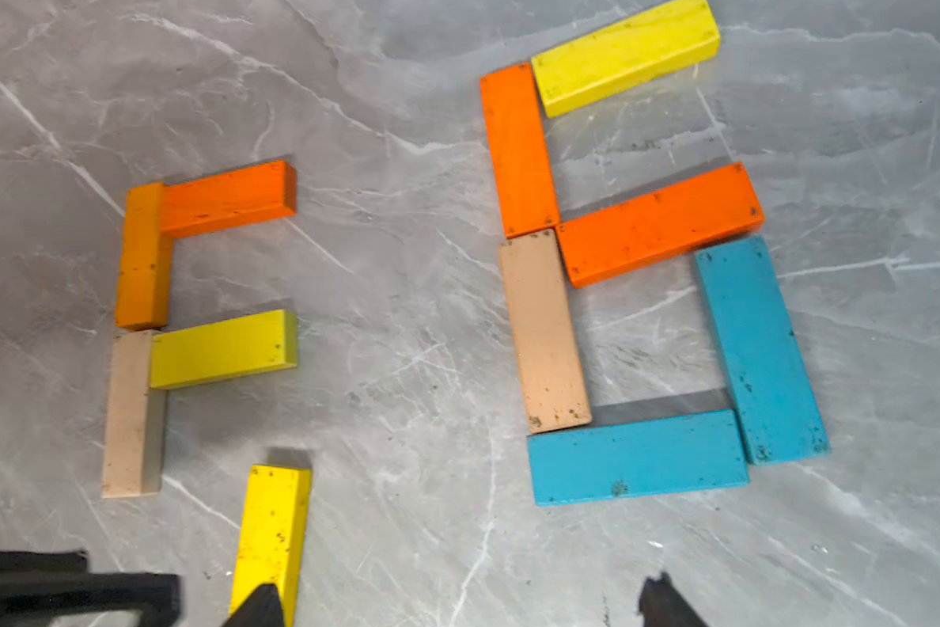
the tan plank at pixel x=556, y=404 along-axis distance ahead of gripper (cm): 14.2
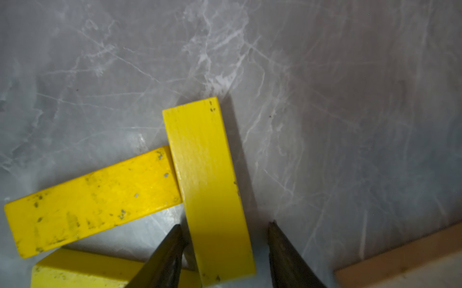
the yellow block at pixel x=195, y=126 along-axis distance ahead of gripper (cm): 1.6
